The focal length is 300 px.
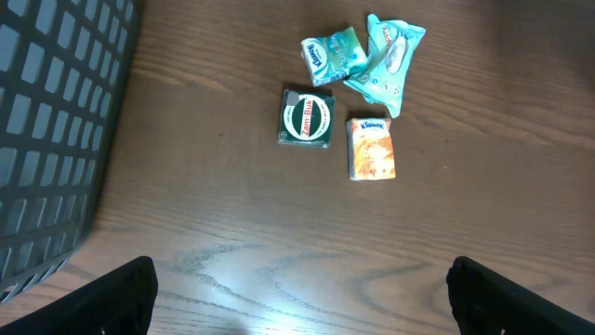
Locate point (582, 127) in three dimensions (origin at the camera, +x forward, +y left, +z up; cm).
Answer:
(42.1, -39.7, 5.8)

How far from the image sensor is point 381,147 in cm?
35.9

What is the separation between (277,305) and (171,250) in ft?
0.473

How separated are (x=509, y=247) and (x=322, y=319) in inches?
10.50

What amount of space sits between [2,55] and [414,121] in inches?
15.55

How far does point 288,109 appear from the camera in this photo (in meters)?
0.360

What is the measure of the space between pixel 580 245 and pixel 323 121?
1.289 feet

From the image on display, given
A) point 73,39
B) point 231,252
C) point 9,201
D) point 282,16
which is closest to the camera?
point 9,201

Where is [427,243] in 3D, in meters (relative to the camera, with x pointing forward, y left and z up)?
(0.389, -0.164, -0.097)

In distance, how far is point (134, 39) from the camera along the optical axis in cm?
35.8

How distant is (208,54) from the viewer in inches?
14.94

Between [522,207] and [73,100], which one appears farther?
[522,207]

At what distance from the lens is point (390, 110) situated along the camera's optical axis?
1.240ft

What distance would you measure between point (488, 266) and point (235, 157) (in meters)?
0.358

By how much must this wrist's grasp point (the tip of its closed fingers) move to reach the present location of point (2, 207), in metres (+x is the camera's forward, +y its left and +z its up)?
(0.105, 0.199, 0.008)

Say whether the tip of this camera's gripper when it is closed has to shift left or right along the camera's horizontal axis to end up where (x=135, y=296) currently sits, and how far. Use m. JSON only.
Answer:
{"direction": "left", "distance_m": 0.046}

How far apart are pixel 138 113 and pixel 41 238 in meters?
0.173

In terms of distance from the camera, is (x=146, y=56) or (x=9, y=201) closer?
(x=9, y=201)

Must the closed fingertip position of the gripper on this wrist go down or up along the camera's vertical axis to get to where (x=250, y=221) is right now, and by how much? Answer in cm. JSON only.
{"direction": "down", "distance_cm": 3.2}

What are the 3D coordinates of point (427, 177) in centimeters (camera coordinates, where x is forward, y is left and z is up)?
(39.5, -16.6, -1.2)

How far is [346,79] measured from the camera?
1.232 ft

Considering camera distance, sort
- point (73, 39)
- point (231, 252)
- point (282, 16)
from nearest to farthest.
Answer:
1. point (73, 39)
2. point (231, 252)
3. point (282, 16)

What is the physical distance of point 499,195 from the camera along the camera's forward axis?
15.85 inches

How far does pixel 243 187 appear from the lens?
373 mm

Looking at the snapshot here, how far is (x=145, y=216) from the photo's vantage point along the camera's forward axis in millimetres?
360

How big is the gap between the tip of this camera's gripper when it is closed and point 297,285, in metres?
0.297

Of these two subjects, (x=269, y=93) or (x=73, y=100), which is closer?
(x=73, y=100)
